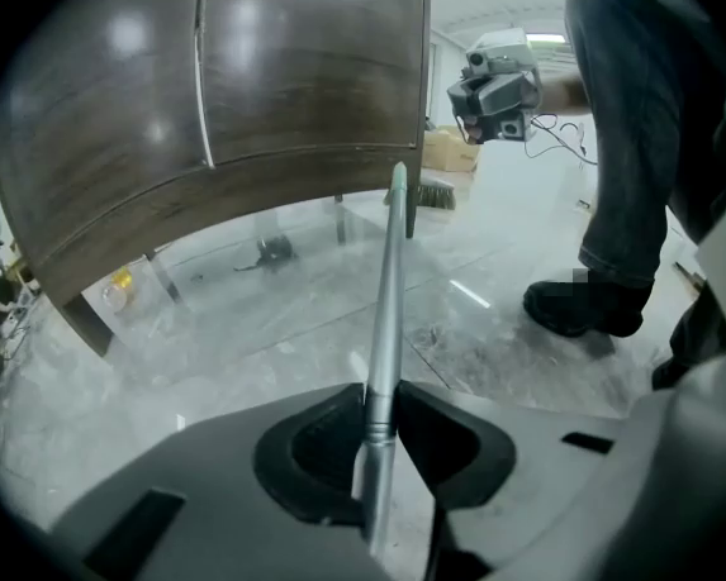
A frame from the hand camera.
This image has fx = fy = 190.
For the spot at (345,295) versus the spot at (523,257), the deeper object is the spot at (523,257).
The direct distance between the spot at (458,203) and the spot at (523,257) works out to 507 mm.
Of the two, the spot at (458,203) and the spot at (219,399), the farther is the spot at (458,203).
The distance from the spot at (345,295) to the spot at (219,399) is 233 mm.
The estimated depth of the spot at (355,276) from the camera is 360 mm.
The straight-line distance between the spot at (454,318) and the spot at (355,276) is 190 mm.
